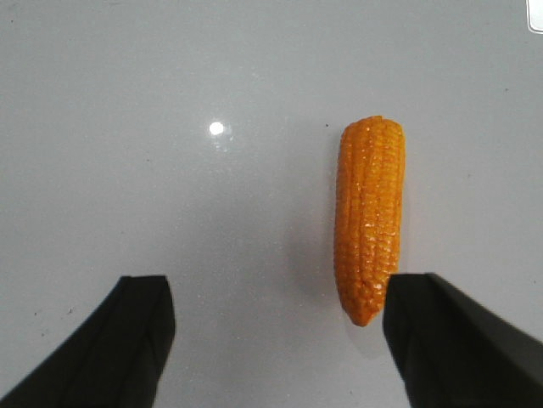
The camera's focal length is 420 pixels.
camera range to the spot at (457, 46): 349 millimeters
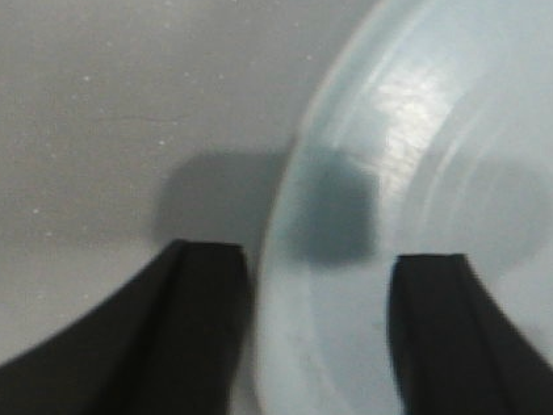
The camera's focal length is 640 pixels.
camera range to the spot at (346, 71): 123 millimeters
